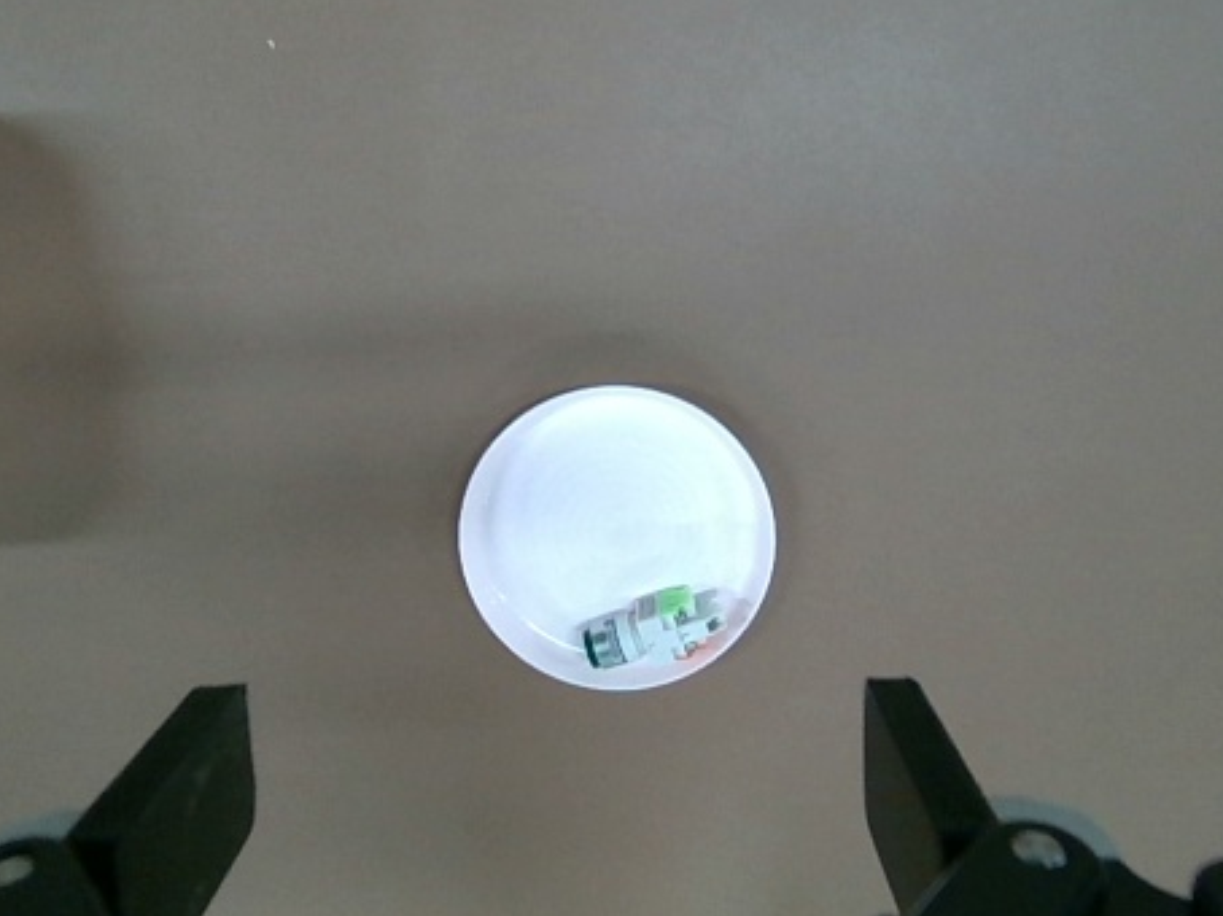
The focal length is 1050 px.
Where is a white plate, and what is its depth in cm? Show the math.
Location: (615, 494)
Edges: (459, 537), (774, 537)
Size in pixels = 774 - 459 = 315 px
Physical size ~ 18.5 cm
Depth = focal length * physical size / size in pixels = 1050 * 18.5 / 315 = 61.7 cm
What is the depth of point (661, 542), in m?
0.622
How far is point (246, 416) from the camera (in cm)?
62.4
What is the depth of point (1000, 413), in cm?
61.1
